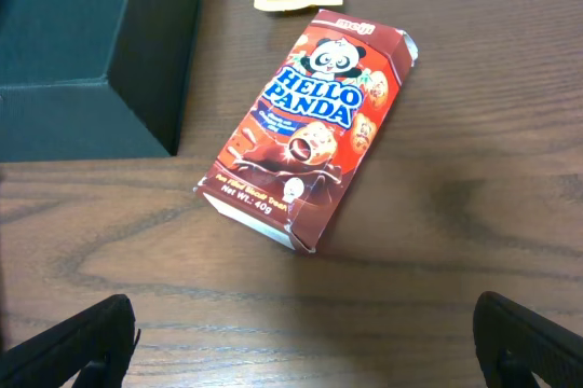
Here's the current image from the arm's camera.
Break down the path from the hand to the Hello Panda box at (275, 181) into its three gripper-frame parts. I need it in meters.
Left by 0.012 metres, up by 0.002 metres, forward by 0.092 metres.

